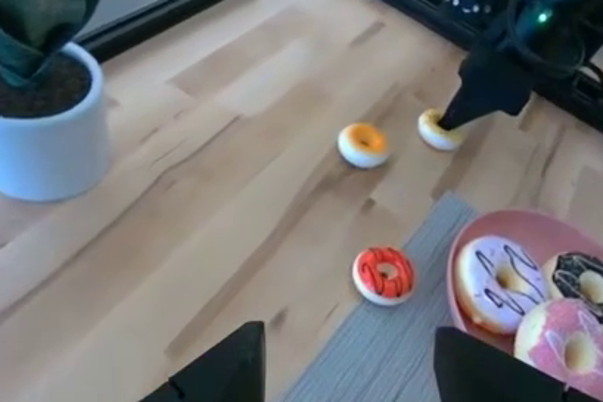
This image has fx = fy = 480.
**Question:** Would it be false to say the small red sprinkled donut at (384, 270) is to the left of the chocolate donut at (583, 279) from the camera's view?
(a) yes (b) no
**Answer:** b

**Question:** If a sheet were pulled sideways across the picture so it covered the chocolate donut at (583, 279) before the small red sprinkled donut at (384, 270), which side would it come from, left or right?
(a) right (b) left
**Answer:** a

